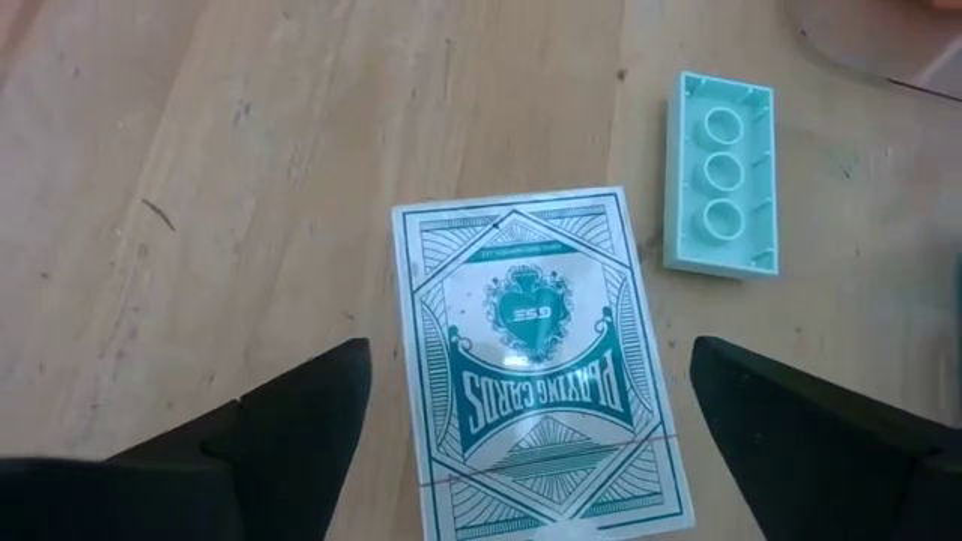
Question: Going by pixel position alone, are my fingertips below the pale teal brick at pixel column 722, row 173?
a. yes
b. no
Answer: a.

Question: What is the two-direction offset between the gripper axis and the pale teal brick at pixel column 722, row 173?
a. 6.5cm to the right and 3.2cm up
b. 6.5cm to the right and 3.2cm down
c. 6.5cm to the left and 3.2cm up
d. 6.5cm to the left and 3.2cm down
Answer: a.

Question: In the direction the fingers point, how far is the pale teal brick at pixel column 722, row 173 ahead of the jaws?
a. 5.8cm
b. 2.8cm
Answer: a.

